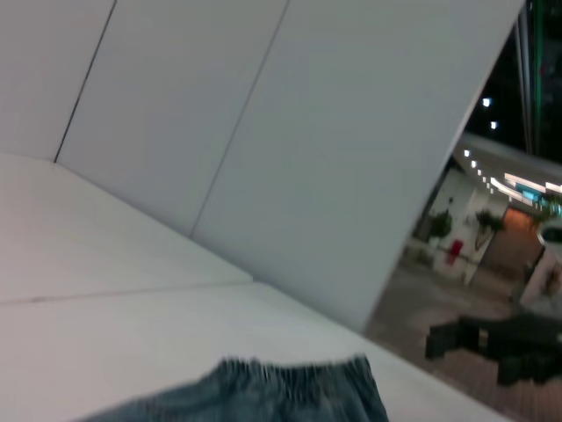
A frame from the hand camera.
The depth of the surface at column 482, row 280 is 535.3 centimeters.
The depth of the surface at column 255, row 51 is 101.4 centimeters.
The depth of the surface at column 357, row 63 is 93.2 centimeters.
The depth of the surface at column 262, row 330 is 70.9 centimeters.
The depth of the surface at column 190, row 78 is 107.2 centimeters.
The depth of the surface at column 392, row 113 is 90.2 centimeters.
